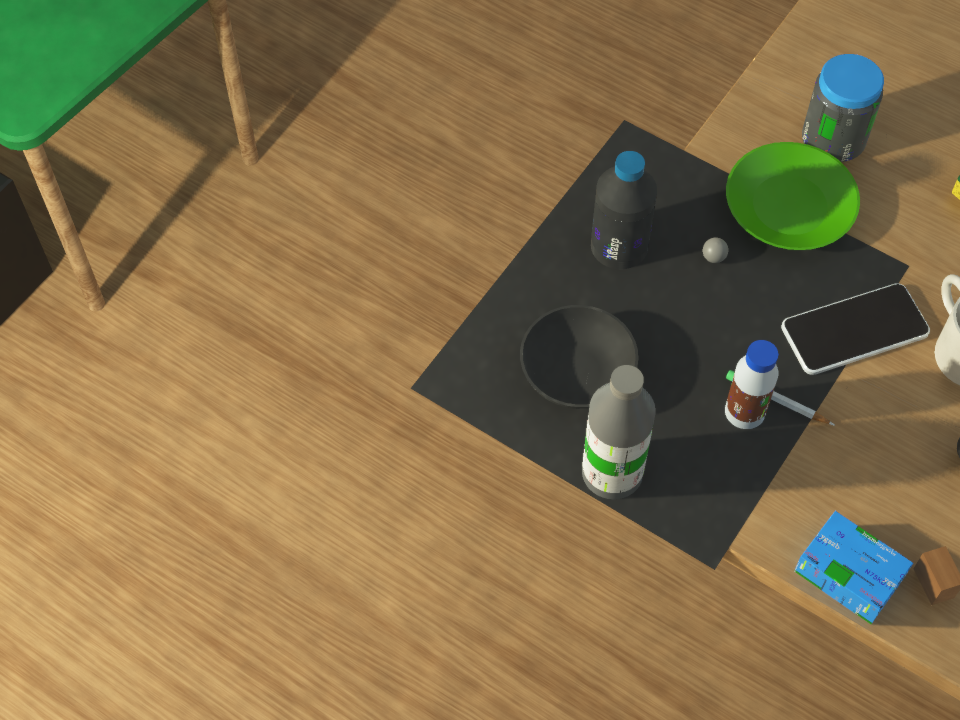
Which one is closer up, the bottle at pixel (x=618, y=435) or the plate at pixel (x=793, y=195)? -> The bottle.
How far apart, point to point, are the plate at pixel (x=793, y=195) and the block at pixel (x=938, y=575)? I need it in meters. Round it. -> 0.5 m.
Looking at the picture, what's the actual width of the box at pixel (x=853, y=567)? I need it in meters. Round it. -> 0.1 m.
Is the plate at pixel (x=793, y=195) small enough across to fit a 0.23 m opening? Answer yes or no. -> Yes.
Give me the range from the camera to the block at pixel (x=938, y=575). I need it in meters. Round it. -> 1.5 m.
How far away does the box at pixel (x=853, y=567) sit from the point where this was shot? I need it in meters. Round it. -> 1.5 m.
